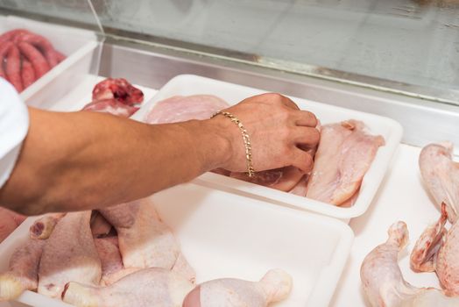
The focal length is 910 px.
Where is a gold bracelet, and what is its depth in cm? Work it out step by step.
Location: (244, 139)
Edge pixels: (228, 112), (254, 175)
Span in the image = sqrt((254 - 228)**2 + (175 - 112)**2) = 68 px
Actual span ~ 6.7 cm
Distance from the camera = focal length * actual span / span in the image = 910 * 6.7 / 68 = 89.7 cm
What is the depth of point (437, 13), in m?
0.909
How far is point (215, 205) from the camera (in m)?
0.908
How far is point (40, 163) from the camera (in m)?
0.689
